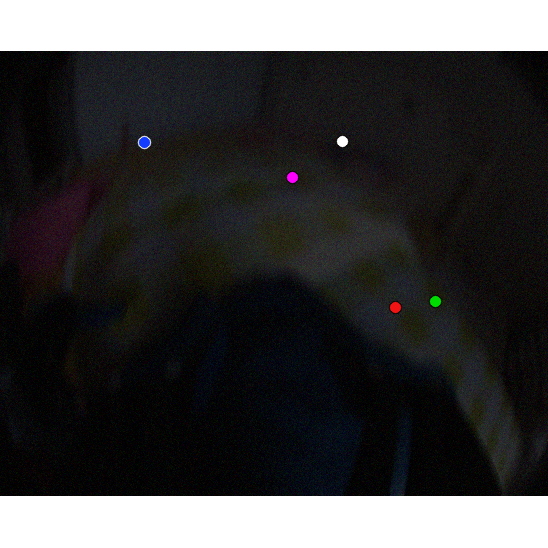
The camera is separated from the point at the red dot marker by 294 millimetres.
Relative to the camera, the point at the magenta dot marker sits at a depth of 364 millimetres.
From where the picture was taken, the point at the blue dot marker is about 1165 millimetres away.
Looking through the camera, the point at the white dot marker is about 1023 millimetres away.
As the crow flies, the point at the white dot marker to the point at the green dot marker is 1112 millimetres.
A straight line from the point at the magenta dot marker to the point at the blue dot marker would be 1600 millimetres long.
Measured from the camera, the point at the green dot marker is 317 millimetres away.
